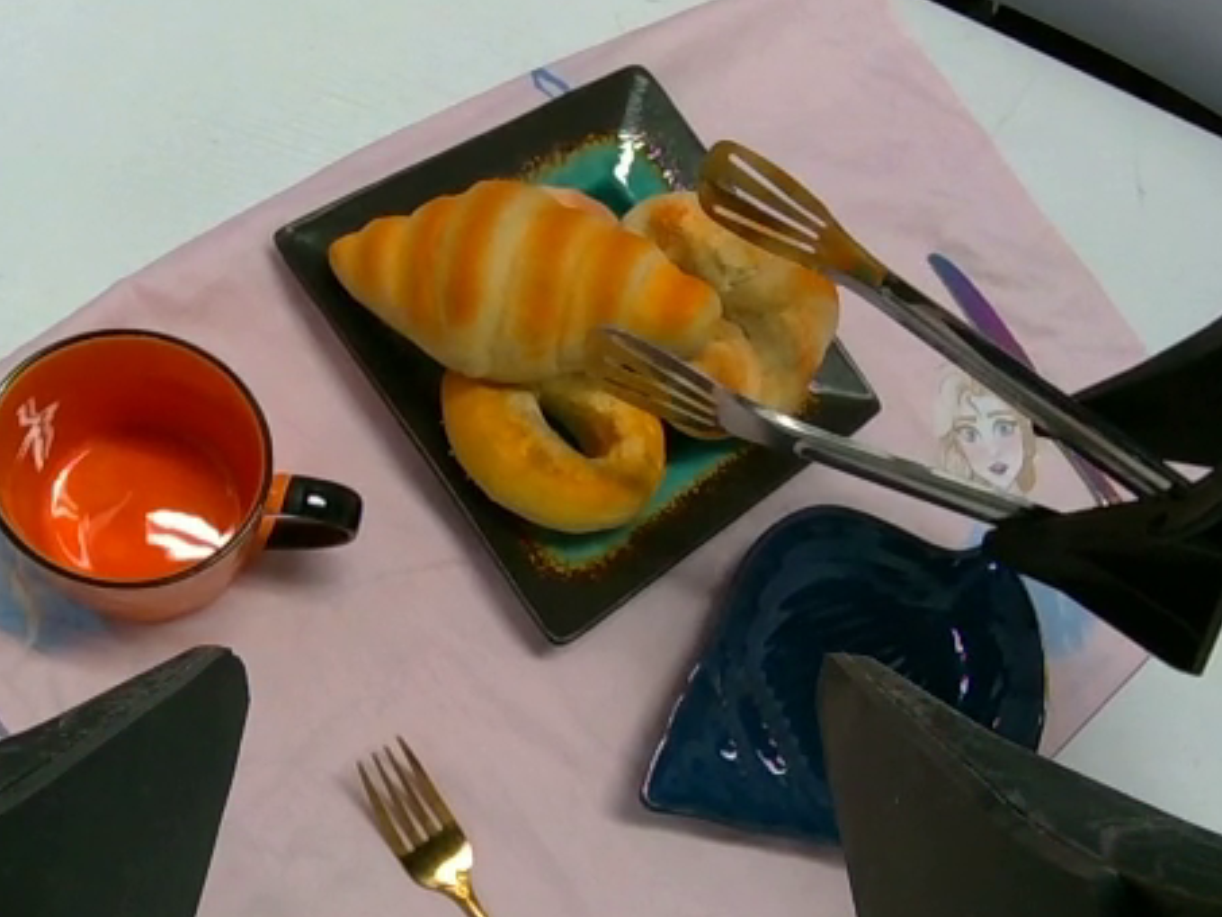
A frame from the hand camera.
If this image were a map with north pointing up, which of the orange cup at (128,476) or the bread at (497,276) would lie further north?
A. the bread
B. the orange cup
A. the bread

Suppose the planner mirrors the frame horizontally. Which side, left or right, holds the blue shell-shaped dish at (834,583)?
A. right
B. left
B. left

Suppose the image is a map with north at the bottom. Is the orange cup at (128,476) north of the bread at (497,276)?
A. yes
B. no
A. yes

